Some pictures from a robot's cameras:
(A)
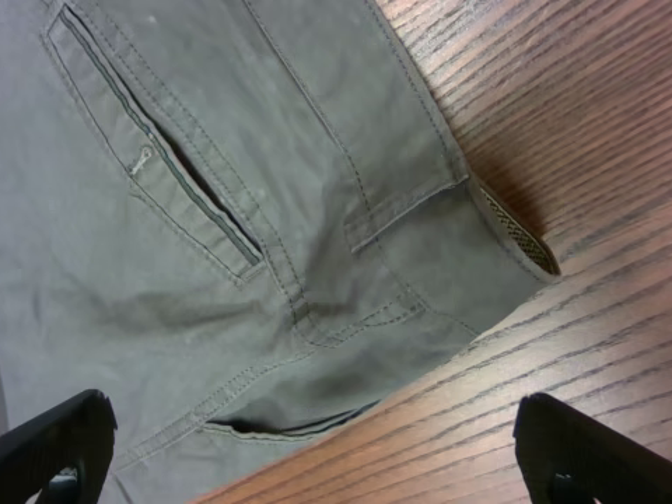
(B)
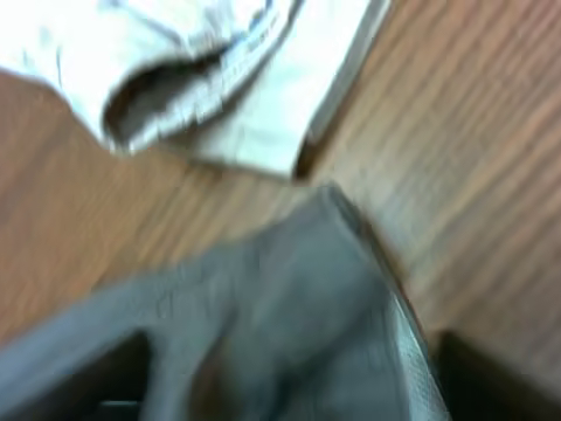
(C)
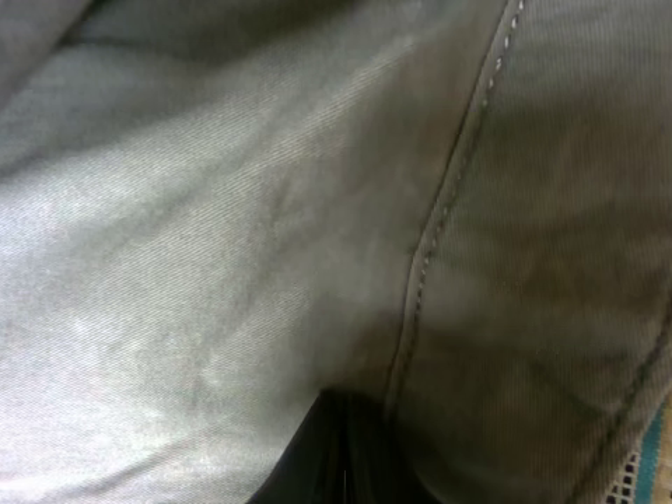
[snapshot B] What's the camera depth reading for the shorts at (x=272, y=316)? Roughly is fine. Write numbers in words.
seventeen centimetres
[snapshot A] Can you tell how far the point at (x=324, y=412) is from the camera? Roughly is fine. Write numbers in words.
twenty-one centimetres
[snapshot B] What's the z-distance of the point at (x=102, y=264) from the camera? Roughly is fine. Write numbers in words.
twenty-two centimetres
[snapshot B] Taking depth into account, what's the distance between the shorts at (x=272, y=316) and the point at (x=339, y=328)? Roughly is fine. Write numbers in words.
three centimetres
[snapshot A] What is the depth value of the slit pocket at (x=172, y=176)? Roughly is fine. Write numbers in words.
twenty centimetres
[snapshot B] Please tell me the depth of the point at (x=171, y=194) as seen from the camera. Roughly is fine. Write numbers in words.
twenty-one centimetres
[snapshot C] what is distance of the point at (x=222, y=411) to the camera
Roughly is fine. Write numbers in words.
ten centimetres
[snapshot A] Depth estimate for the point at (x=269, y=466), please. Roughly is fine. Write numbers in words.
twenty-five centimetres
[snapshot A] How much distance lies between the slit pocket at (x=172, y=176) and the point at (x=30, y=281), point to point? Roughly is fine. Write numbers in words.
twelve centimetres
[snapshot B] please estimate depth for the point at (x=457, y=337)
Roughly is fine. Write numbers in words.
fifteen centimetres
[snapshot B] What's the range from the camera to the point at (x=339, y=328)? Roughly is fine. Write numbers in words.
sixteen centimetres
